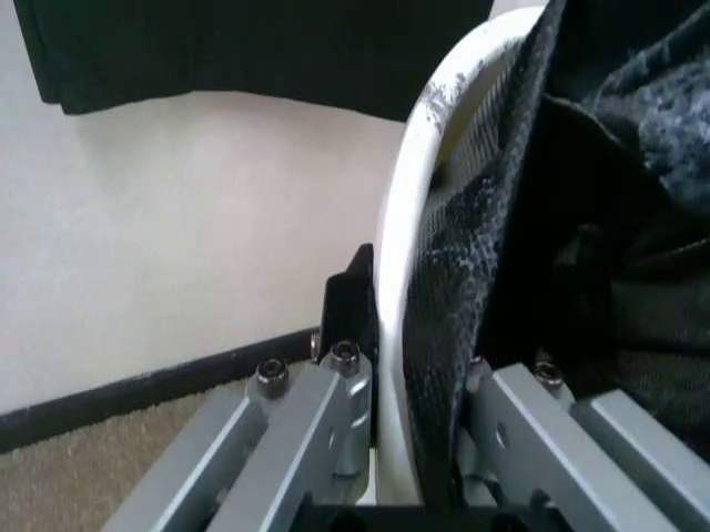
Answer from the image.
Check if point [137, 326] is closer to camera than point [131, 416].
yes
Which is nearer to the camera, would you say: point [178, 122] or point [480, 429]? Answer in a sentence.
Comparing point [178, 122] with point [480, 429], the nearer to the camera is point [480, 429].
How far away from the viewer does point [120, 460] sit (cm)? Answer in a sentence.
The depth of point [120, 460] is 44.9 cm.
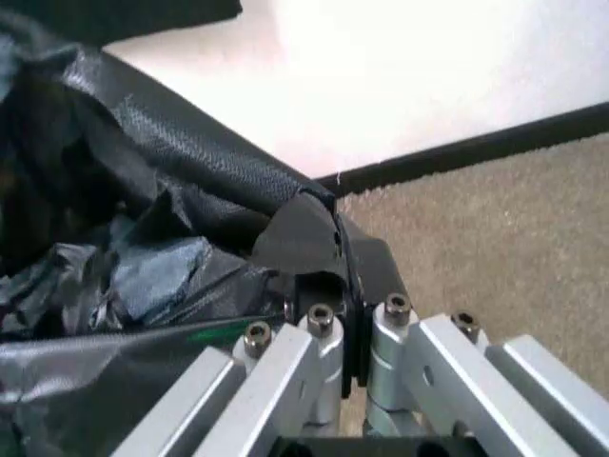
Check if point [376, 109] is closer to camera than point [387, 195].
yes
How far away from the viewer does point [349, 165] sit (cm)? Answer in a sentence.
The depth of point [349, 165] is 59.1 cm.
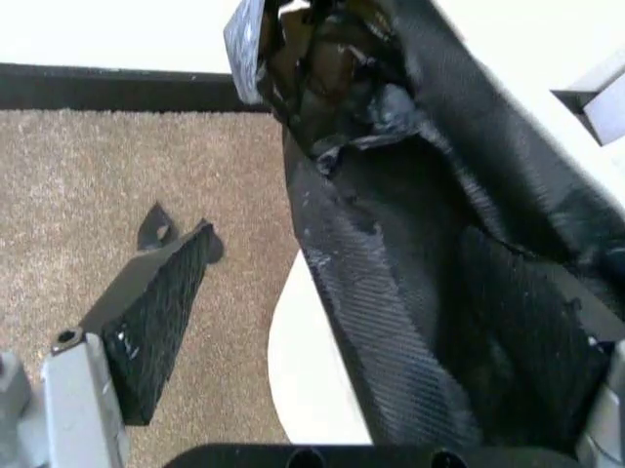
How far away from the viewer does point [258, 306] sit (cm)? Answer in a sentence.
The depth of point [258, 306] is 40.5 cm.
